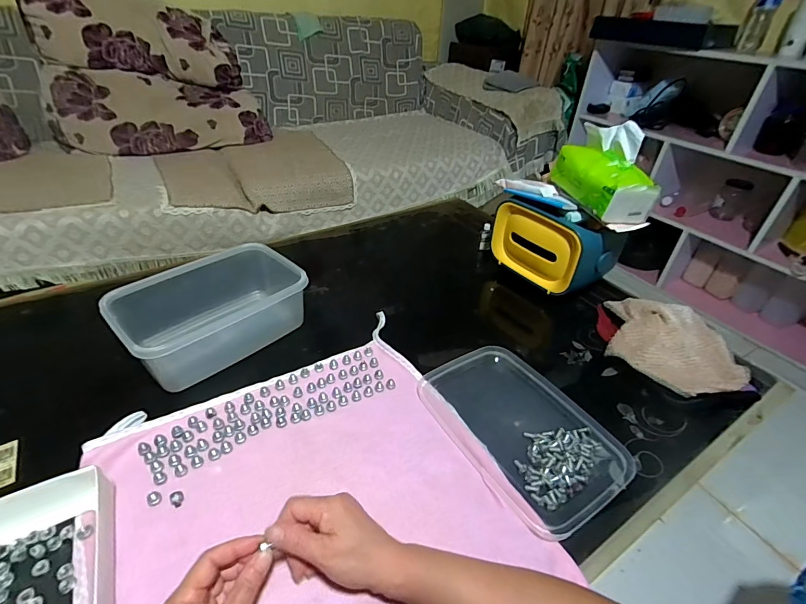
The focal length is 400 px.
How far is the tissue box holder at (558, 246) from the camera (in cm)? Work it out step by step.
Endpoints: (492, 226), (617, 262)
Actual span ≈ 24.1 cm
Apparent span = √((617 - 492)² + (262 - 226)²) = 130 px
Distance = focal length × actual span / apparent span = 400 × 24.1 / 130 = 74.2 cm
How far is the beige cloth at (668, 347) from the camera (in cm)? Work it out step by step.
Endpoints: (604, 304), (749, 385)
Actual span ≈ 25.5 cm
Apparent span = √((749 - 604)² + (385 - 304)²) = 166 px
Distance = focal length × actual span / apparent span = 400 × 25.5 / 166 = 61.4 cm
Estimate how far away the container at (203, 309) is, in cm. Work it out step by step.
Endpoints: (129, 353), (301, 268)
Actual span ≈ 28.4 cm
Apparent span = √((301 - 129)² + (353 - 268)²) = 192 px
Distance = focal length × actual span / apparent span = 400 × 28.4 / 192 = 59.2 cm
